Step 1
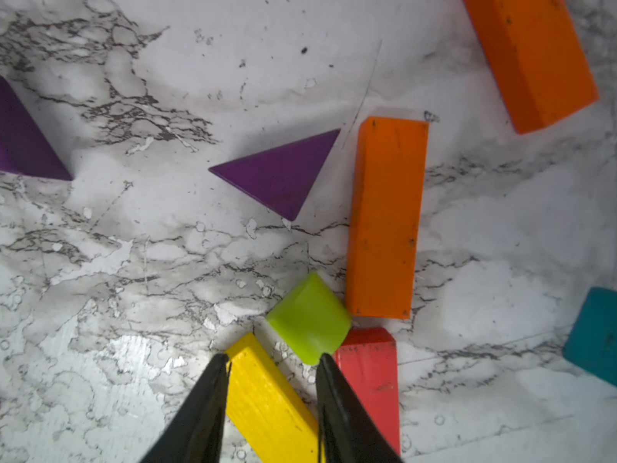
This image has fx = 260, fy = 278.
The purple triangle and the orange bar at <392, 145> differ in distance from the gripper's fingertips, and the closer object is the purple triangle.
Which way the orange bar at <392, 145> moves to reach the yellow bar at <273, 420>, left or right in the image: left.
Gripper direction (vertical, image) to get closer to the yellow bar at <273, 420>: down.
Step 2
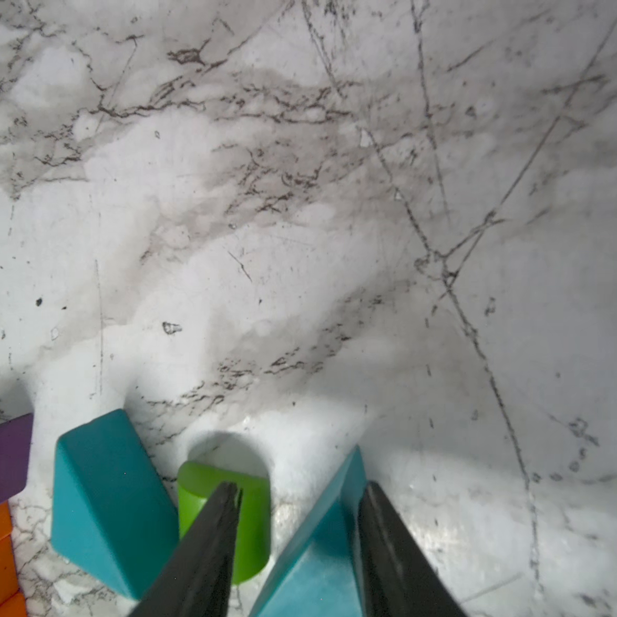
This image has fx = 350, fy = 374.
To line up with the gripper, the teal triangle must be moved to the right in this image.
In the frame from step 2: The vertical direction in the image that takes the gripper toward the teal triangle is down.
